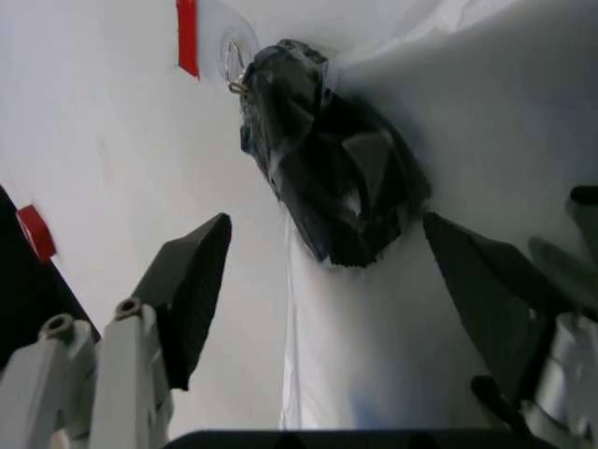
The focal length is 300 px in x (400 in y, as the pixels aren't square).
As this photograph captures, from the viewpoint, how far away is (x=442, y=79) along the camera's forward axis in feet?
0.405

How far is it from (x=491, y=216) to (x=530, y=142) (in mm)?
27

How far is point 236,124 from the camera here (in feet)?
0.778

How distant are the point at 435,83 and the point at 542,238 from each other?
0.064 metres

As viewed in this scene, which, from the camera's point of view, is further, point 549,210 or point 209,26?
point 209,26

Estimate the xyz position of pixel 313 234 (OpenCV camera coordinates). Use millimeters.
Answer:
(9, 3, 142)

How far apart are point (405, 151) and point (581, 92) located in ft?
0.201

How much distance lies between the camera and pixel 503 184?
0.122m

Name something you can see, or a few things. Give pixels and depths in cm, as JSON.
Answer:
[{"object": "black knot", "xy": [327, 188], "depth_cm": 14.2}]

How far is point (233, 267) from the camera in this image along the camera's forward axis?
0.310m

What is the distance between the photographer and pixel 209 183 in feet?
0.948

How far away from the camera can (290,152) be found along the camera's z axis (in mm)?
146

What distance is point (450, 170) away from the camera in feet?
0.432

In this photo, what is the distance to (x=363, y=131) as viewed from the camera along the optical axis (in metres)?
0.139

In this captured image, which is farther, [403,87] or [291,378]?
[291,378]

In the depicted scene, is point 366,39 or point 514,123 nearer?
point 514,123

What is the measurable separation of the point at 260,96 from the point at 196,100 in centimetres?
12.6

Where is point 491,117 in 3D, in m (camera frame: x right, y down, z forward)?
(0.076, -0.032, 0.116)
